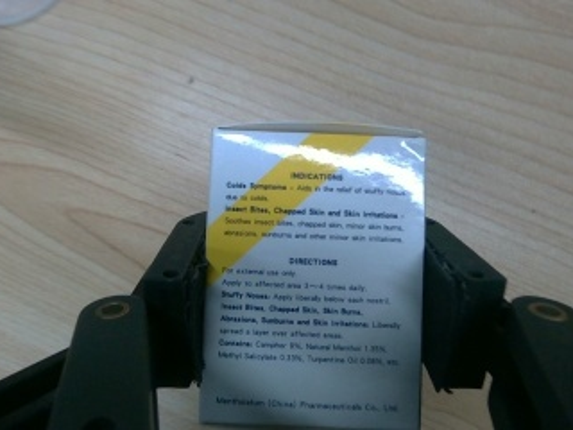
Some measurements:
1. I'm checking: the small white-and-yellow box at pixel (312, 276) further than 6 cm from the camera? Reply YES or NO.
YES
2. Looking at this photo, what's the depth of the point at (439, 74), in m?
approx. 0.142 m
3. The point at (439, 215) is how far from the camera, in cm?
approx. 13.7 cm
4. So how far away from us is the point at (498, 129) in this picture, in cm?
approx. 14.1 cm
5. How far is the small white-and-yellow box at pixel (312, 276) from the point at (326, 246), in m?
approx. 0.007 m
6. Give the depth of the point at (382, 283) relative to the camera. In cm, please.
approx. 8.3 cm
